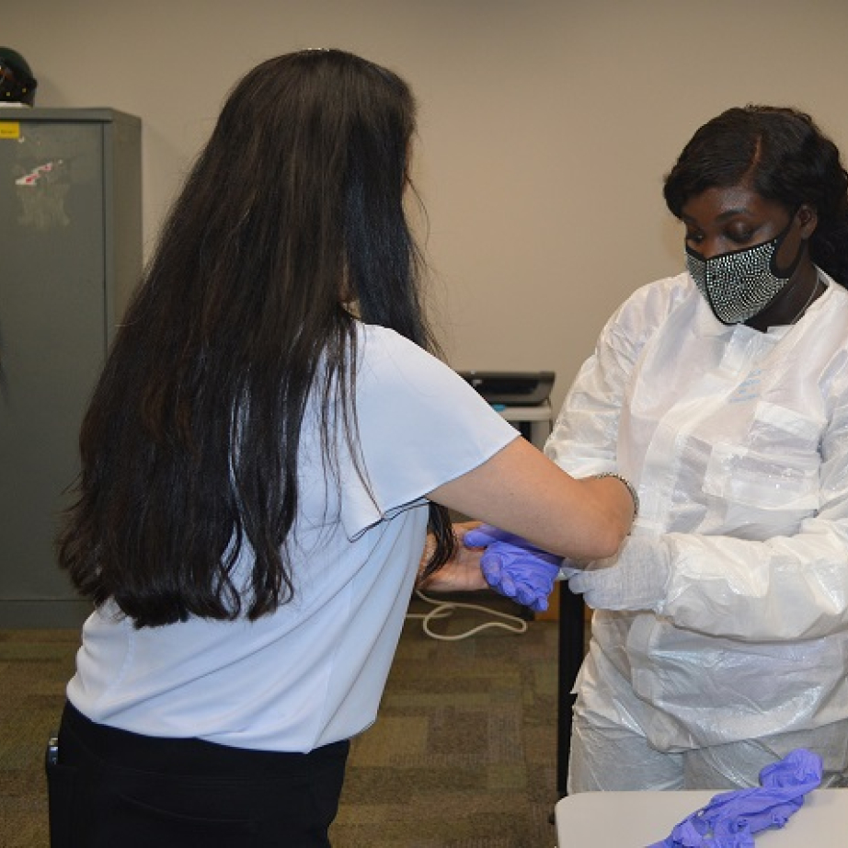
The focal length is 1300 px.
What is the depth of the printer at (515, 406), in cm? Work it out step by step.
Endpoints: (459, 375), (555, 375)
Actual size ≈ 32.8 cm
Size in the image = 555 − 459 = 96 px
Distance from the camera = focal length × actual size ÷ size in the image = 1300 × 32.8 ÷ 96 = 444.2 cm
